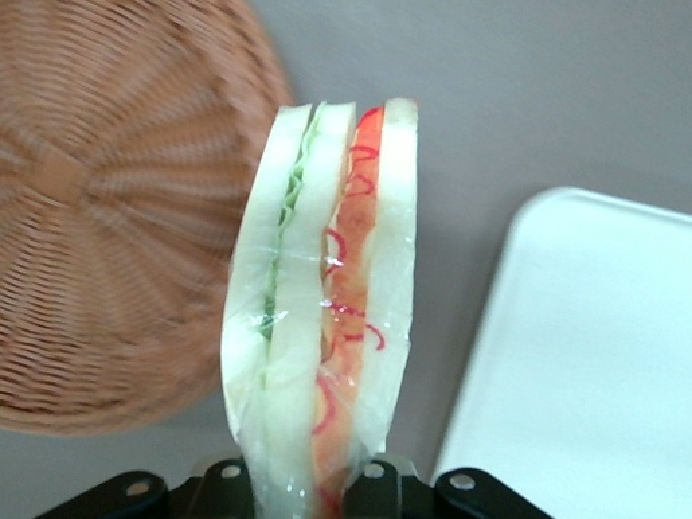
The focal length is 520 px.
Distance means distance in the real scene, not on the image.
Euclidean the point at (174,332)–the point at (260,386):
21.6 cm
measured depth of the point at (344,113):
17.4 cm
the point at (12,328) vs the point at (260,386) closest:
the point at (260,386)
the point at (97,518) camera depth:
10.0 cm
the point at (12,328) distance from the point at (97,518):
28.5 cm
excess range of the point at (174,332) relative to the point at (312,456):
20.6 cm
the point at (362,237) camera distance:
14.2 cm
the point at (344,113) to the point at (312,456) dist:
11.0 cm
